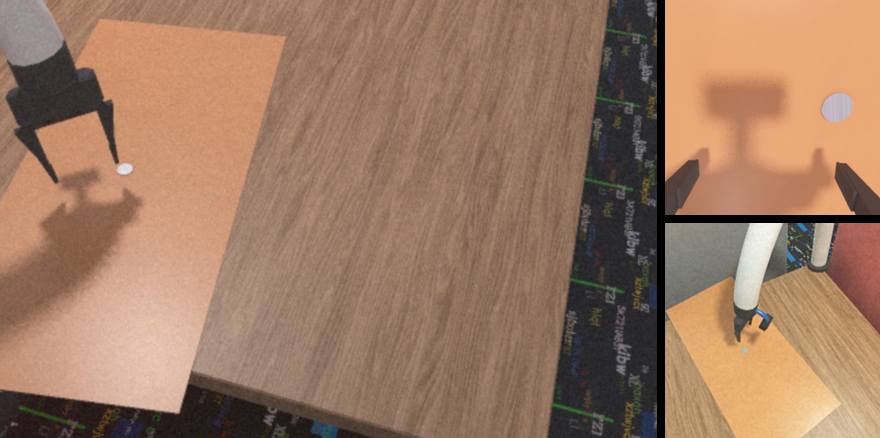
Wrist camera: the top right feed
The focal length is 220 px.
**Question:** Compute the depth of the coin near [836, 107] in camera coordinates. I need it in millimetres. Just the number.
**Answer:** 136

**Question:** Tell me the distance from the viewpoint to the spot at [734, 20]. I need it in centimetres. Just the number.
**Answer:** 11.2

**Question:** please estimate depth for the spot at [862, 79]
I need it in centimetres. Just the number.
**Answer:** 13.2

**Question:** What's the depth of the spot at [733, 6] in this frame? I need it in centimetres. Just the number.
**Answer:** 10.9

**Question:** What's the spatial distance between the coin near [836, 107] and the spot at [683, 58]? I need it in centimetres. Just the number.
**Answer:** 9.2

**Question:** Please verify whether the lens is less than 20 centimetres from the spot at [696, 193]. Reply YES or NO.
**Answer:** YES.

